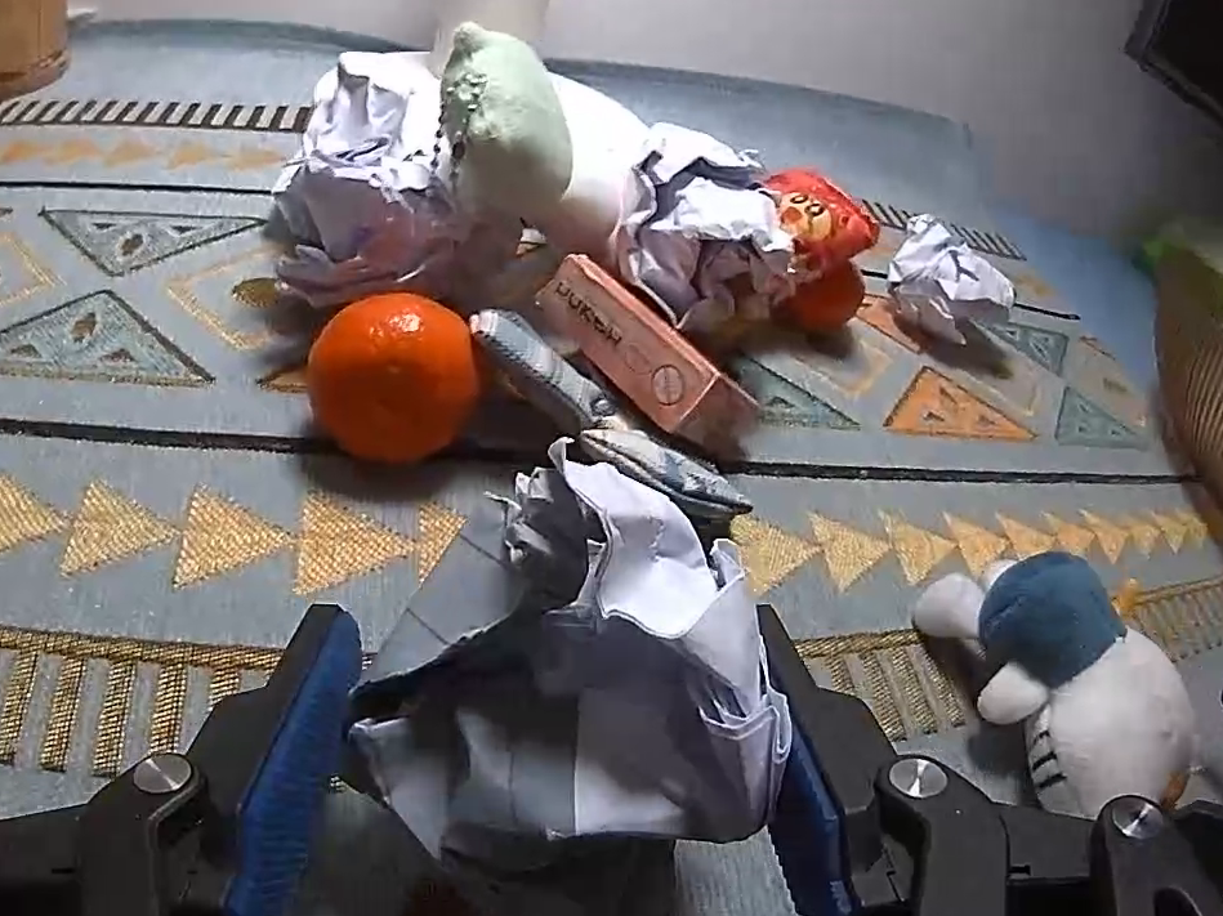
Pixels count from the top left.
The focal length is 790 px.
Reading the photo as a north-up map, which of the orange tangerine located at (396, 376) or the pale green plush would you reach first when walking in from its northern edge? Answer: The pale green plush.
In a mirrored, selfie-style preview of this shot, which way from the red snack packet located at (821, 215) is the pale green plush: left or right? Answer: Right.
Would a block dropped immediately to the image-left of the red snack packet located at (821, 215) crowd the space between the red snack packet located at (821, 215) and the crumpled white paper ball? Answer: Yes.
If this were one lens of a stereo pair, which would show the smaller disparity between left and right images: the red snack packet located at (821, 215) or the crumpled white paper ball? Answer: The red snack packet.
If crop_x is updated from the crumpled white paper ball's center x to the orange tangerine located at (396, 376)'s center x, does the crop move toward the left or right? Answer: Left.
To shove the orange tangerine located at (396, 376) toward the middle of the image, which side of it do you press on, left or right? Answer: Left.
